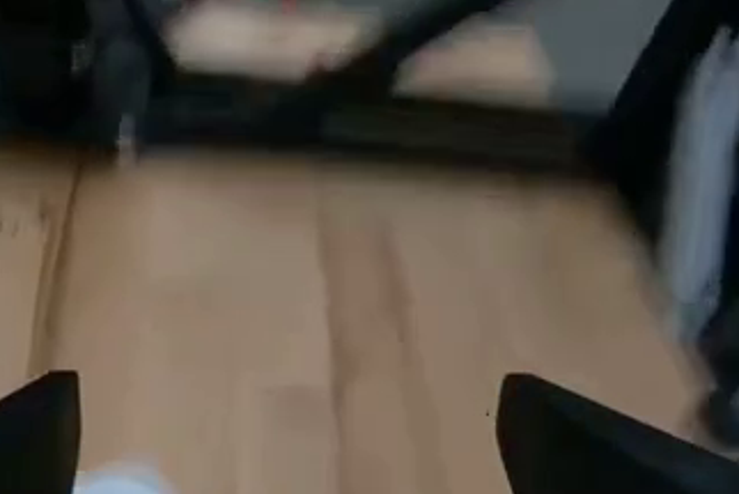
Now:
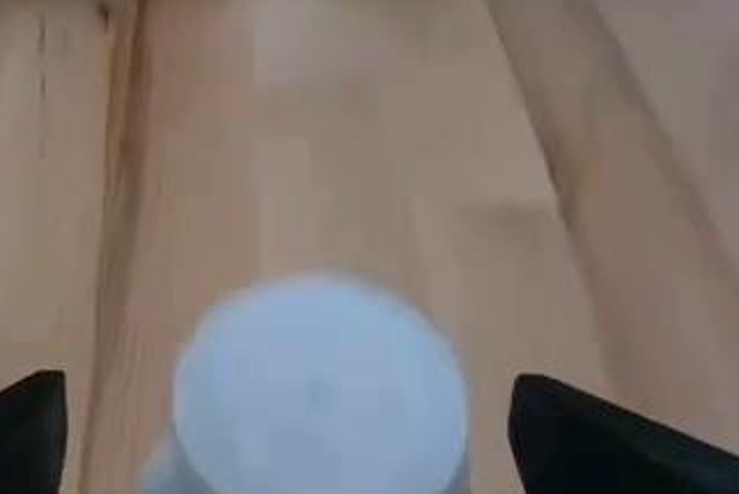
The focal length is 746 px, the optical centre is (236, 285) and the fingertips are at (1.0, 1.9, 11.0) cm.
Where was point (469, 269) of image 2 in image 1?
[264, 440]
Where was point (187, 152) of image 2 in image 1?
[90, 332]
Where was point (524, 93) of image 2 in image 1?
[328, 294]
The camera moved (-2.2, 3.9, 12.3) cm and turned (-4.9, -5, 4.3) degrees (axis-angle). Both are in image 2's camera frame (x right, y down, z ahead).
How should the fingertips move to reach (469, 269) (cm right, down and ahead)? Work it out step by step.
In image 1: (264, 440)
Lens distortion: small
Without the rotation = (264, 440) rotated by (4.9, 5, -4.3) degrees = (338, 370)
Shift in x = 338 − 469 = -131 px
Pixels from centre = 338 − 236 = 102 px
Depth = (focal length × move right − pixels from centre × move ahead) / shift = (746 × (-2.2) − 102 × 12.3) / (-131) = (-1641.2 − 1254.6) / (-131) = -2895.8 / (-131) = 22.1 cm
Right of the camera = (x − centre x) × depth / focal length = (469 − 236) × 22.1 / 746 = 6.9 cm
Down from the camera = (y − centre y) × depth / focal length = (269 − 285) × 22.1 / 746 = -0.5 cm
From the fingertips = (right, down, depth) − fingertips = (6.9, -0.5, 22.1) − (1.0, 1.9, 11.0) = (5.9, -2.4, 11.1) cm
Between the fingers? no
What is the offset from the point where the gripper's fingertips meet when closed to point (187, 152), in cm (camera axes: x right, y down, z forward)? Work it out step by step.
In image 1: (90, 332)
Lens distortion: small
Without the rotation = (90, 332) rotated by (4.9, 5, -4.3) degrees = (158, 276)
Shift in y = 276 − 152 = 124 px
Pixels from centre = 276 − 285 = -9 px
Depth = (focal length × move down − pixels from centre × move ahead) / shift = (746 × 3.9 − (-9) × 12.3) / 124 = (2909.4 − (-110.7)) / 124 = 3020.1 / 124 = 24.4 cm
Right of the camera = (x − centre x) × depth / focal length = (187 − 236) × 24.4 / 746 = -1.6 cm
Down from the camera = (y − centre y) × depth / focal length = (152 − 285) × 24.4 / 746 = -4.4 cm
From the fingertips = (right, down, depth) − fingertips = (-1.6, -4.4, 24.4) − (1.0, 1.9, 11.0) = (-2.6, -6.3, 13.4) cm
Between the fingers? no
